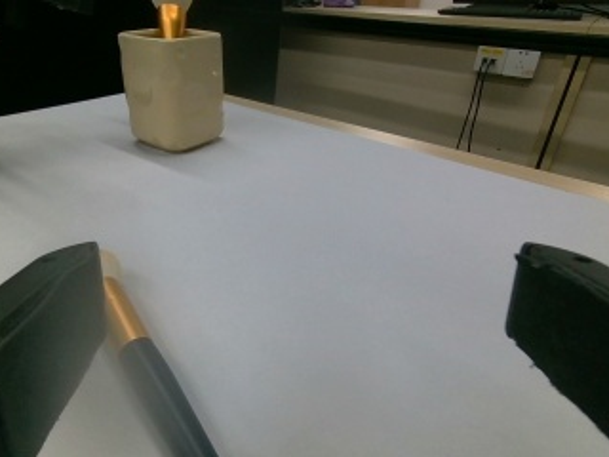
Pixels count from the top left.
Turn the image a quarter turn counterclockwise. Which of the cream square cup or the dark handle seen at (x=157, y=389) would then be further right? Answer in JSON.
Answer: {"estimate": "the dark handle"}
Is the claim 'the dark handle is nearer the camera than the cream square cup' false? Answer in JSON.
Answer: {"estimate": "no"}
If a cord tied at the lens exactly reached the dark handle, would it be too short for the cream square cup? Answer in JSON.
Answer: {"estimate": "yes"}
